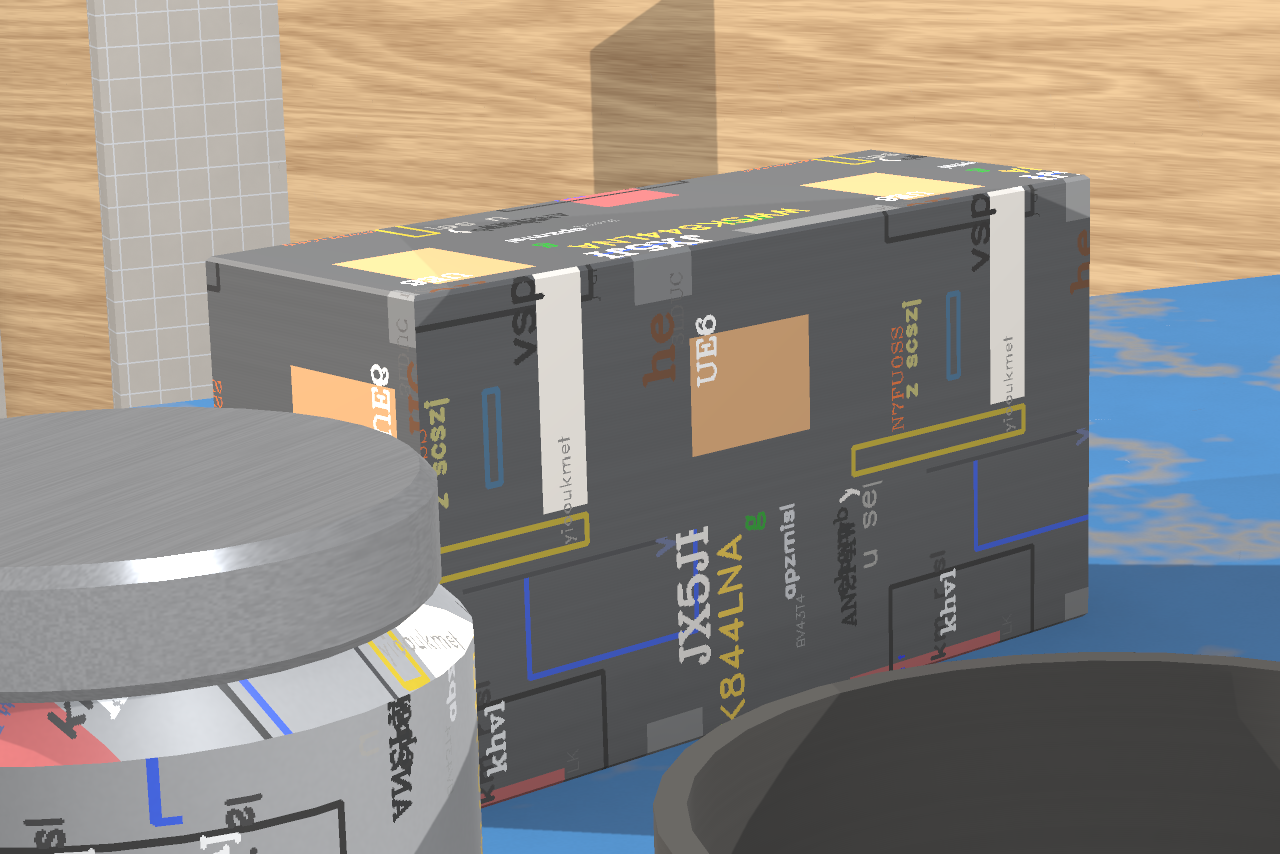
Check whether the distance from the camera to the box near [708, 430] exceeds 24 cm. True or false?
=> True
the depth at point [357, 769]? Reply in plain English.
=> The estimated depth of point [357, 769] from the camera is 33.9 cm.
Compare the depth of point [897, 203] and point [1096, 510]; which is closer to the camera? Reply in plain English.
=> Of the two, point [897, 203] and point [1096, 510], the one nearest the camera is point [897, 203].
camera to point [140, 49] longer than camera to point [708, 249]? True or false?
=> True
